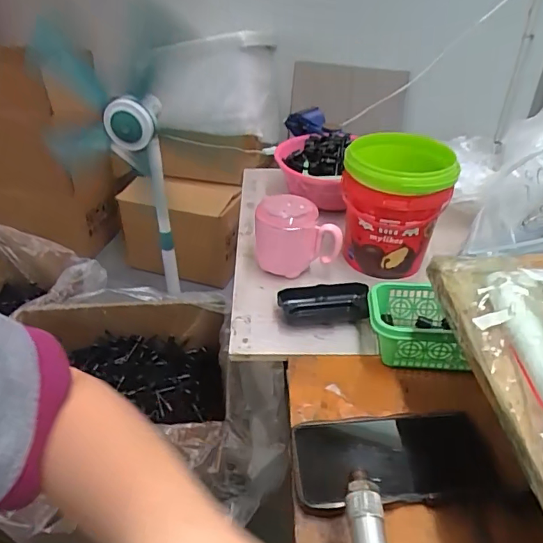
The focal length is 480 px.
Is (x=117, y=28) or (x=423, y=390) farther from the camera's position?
(x=117, y=28)

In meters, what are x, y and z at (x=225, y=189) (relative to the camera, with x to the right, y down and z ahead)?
(-0.164, -0.298, 1.714)

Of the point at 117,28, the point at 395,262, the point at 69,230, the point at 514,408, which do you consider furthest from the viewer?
the point at 69,230

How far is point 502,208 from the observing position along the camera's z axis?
55.6 cm

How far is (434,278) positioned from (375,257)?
189 millimetres

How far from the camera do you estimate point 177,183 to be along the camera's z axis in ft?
6.008

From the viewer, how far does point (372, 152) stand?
2.050 ft

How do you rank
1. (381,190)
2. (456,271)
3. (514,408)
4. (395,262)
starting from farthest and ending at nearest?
(395,262) > (381,190) > (456,271) > (514,408)

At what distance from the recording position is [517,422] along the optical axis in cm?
28.7

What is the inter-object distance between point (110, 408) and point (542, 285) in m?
0.329

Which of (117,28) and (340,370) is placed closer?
(340,370)

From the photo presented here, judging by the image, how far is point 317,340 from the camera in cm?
53.4

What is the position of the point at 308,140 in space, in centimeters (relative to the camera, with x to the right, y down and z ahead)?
(6.3, -22.4, 81.3)

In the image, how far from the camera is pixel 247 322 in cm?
55.3

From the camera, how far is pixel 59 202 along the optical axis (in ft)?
5.795

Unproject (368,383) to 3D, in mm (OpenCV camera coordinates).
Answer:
(98, 114, 480)

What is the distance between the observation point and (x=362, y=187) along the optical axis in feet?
1.843

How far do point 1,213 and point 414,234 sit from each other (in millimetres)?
1776

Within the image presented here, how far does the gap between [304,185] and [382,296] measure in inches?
10.52

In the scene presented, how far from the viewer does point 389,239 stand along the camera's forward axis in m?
0.587

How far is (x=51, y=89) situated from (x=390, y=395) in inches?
59.56

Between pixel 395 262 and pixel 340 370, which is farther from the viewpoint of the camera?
pixel 395 262

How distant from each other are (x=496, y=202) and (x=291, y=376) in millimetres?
331
